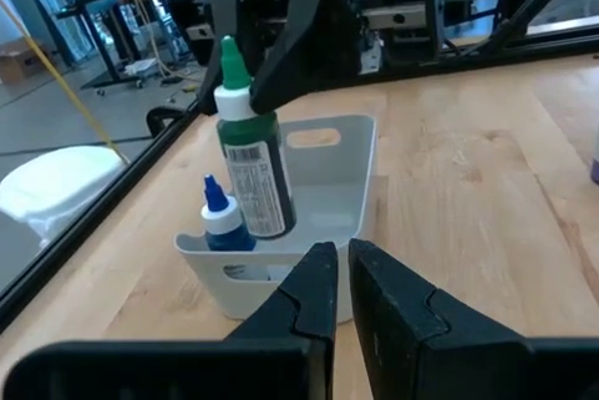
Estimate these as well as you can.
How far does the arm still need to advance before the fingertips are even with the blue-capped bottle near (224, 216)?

15.7 centimeters

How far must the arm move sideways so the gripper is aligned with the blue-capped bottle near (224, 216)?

6.3 centimeters left

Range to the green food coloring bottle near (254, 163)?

22.3 centimeters

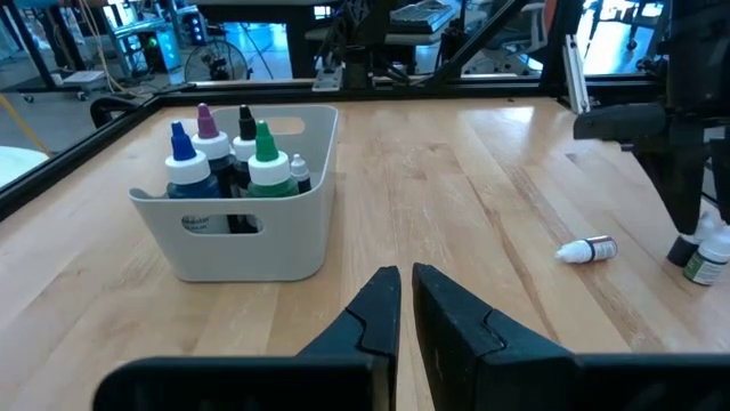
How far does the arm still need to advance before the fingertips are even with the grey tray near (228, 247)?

14.6 centimeters

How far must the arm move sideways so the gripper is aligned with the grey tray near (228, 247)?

11.2 centimeters left

